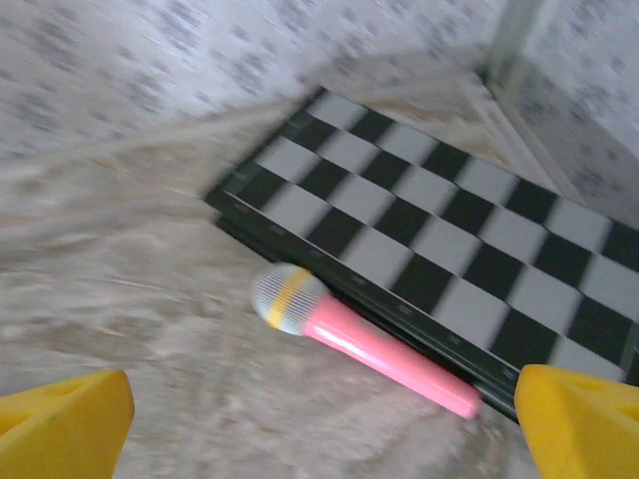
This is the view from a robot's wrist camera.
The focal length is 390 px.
remaining stroke from the fingertips to the microphone at pixel x=292, y=299 (centimeters) ... 16.6
the microphone at pixel x=292, y=299 left-right relation to gripper ... left
